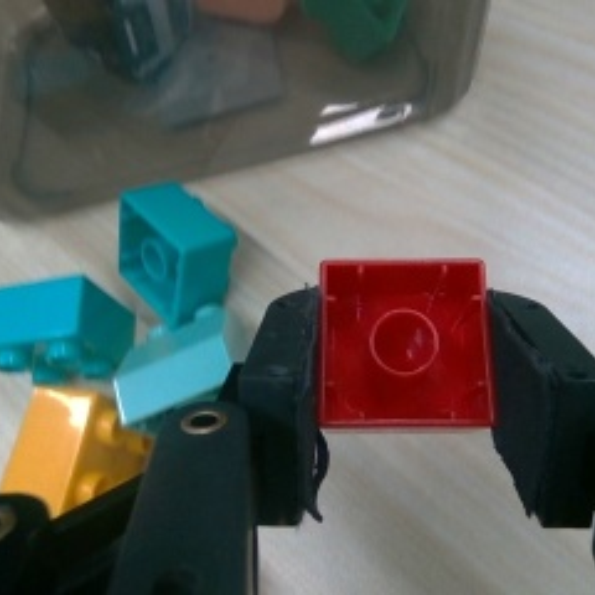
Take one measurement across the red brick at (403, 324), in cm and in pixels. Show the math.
Real size ≈ 3.1 cm
Edges: (402, 262), (406, 425)
Size in pixels = √((406 − 402)² + (425 − 262)²) = 163 px
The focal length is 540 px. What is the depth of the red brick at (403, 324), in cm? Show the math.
Depth = focal length × real size / size in pixels = 540 × 3.1 / 163 = 10.3 cm
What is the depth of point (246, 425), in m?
0.073
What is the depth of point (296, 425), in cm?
7.6
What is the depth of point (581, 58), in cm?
20.6
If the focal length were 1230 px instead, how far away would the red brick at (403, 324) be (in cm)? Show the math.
Depth = focal length × real size / size in pixels = 1230 × 3.1 / 163 = 23.4 cm
